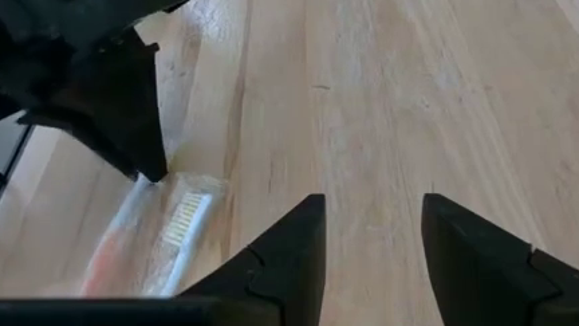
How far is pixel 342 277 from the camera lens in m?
0.184

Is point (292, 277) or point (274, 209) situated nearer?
point (292, 277)

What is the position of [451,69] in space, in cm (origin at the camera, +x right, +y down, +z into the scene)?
(8.2, -4.8, 21.1)

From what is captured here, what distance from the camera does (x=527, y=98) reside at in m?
0.181

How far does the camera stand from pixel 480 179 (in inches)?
6.86

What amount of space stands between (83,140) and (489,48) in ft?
0.743

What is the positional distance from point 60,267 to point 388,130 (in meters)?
0.217

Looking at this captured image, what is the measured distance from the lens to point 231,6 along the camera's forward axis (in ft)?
1.186

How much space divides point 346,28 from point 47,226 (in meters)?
0.243

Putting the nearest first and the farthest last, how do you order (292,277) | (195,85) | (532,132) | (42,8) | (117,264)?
1. (292,277)
2. (532,132)
3. (42,8)
4. (117,264)
5. (195,85)

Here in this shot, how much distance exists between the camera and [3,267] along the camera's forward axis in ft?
1.038

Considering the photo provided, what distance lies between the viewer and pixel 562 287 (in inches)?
2.32

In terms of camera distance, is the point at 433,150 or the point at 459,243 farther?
the point at 433,150

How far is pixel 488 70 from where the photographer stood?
199mm

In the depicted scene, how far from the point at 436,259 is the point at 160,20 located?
1.266 feet

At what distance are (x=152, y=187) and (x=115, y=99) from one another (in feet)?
0.204

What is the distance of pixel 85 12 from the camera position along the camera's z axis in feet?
0.625

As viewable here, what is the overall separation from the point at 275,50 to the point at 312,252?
0.236 meters

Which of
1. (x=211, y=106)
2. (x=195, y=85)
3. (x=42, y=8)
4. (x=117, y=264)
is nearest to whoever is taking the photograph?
(x=42, y=8)

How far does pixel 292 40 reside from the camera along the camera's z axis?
0.956ft

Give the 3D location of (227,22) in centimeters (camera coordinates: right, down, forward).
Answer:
(-4.9, -11.3, 34.8)

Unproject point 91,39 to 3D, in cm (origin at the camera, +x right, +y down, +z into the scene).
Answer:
(-8.7, -5.5, 19.7)
